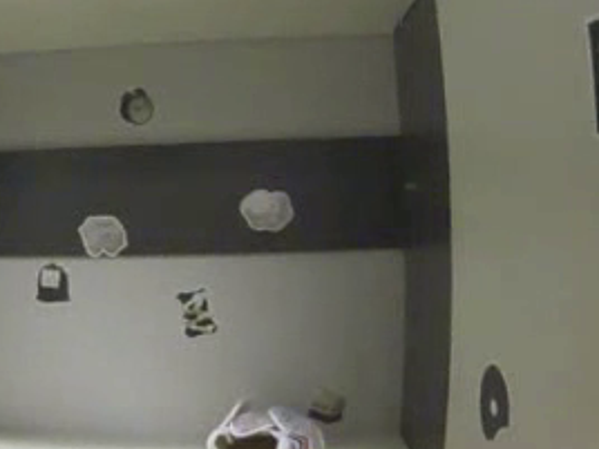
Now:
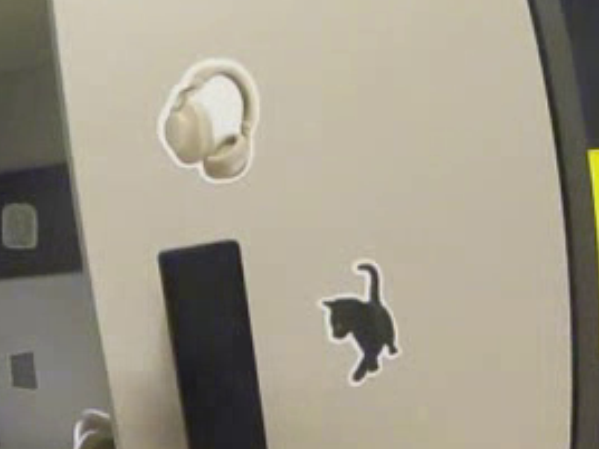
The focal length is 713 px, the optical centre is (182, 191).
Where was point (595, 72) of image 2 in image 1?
hidden
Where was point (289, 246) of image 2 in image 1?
moved
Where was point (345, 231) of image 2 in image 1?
moved
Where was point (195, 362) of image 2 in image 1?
moved
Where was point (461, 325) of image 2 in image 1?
moved
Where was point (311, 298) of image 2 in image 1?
moved
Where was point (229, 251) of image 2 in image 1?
moved
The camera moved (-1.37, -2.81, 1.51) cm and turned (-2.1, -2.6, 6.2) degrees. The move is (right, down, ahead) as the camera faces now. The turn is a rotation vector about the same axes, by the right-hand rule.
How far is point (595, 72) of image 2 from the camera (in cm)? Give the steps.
Same point in image 1: hidden, so can't triangulate
Depth by eye ≈ 85.0 cm
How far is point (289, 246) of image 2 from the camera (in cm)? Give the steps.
Same point in image 1: it moved, so can't triangulate
Depth by eye ≈ 33.1 cm
